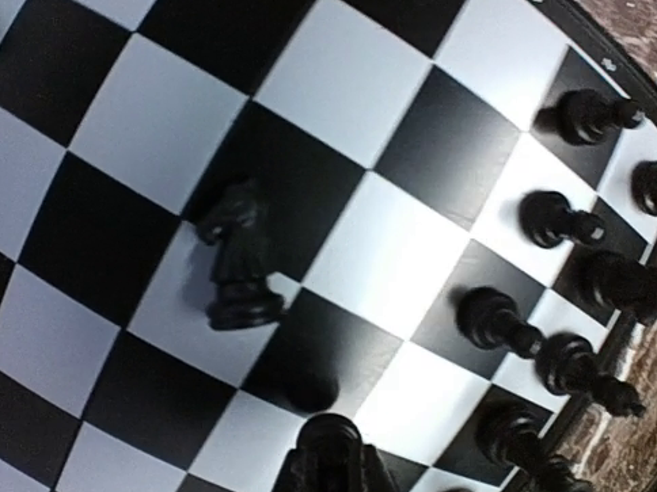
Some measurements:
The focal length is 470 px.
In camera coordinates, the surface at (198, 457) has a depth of 115 millimeters.
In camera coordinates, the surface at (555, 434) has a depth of 136 millimeters.
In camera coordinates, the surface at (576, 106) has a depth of 110 millimeters.
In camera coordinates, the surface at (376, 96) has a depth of 105 millimeters.
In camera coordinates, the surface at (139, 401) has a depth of 110 millimeters.
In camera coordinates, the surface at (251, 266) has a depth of 96 millimeters.
